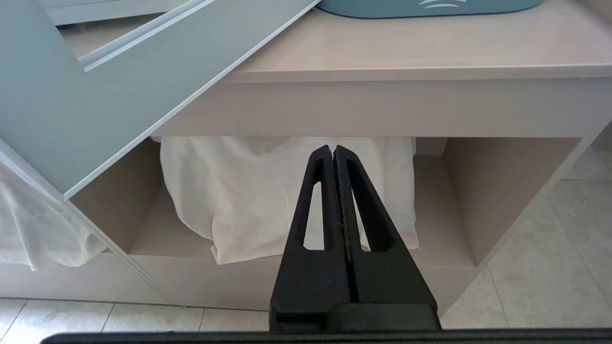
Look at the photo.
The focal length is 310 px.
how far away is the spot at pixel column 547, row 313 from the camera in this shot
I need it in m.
Approximately 0.98 metres

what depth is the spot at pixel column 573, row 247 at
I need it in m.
Approximately 1.10 metres

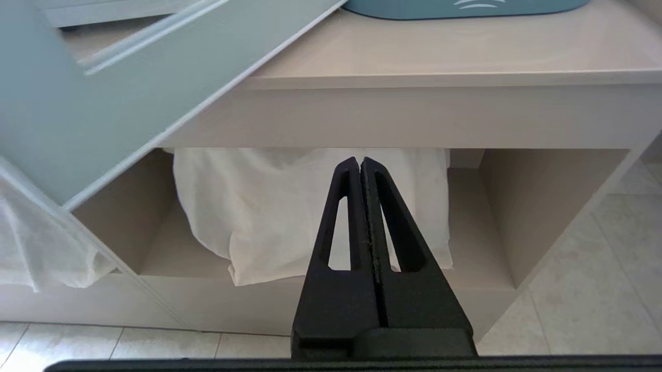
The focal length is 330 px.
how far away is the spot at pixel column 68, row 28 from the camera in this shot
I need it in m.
Approximately 0.42 metres

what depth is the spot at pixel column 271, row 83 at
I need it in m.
Approximately 0.34 metres

